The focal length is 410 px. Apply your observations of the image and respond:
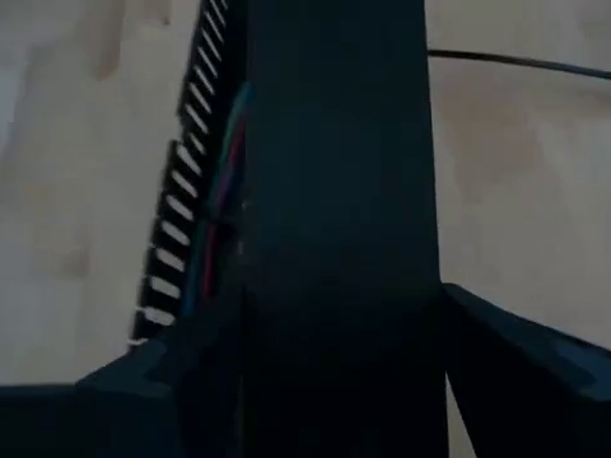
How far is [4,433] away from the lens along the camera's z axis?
0.121 feet

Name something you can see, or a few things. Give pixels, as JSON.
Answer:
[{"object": "cables", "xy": [219, 190]}]

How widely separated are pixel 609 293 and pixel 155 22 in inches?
13.60

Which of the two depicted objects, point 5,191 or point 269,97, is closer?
point 269,97

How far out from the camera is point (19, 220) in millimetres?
273

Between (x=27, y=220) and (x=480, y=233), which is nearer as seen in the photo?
(x=480, y=233)

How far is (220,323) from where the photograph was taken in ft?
0.265

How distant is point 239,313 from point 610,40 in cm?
27.0

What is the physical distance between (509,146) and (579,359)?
0.181m

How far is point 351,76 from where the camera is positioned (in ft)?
0.360

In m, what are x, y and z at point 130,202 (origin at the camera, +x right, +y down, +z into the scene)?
(-0.111, -0.016, 0.260)

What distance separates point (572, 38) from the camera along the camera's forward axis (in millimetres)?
241

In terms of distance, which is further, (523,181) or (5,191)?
(5,191)

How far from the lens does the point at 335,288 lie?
10.1 centimetres

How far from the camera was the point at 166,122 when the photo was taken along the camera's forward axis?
281 millimetres

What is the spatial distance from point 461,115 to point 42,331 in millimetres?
270

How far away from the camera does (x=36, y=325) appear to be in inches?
9.38

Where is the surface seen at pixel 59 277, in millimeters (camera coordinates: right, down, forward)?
(-149, 30, 248)
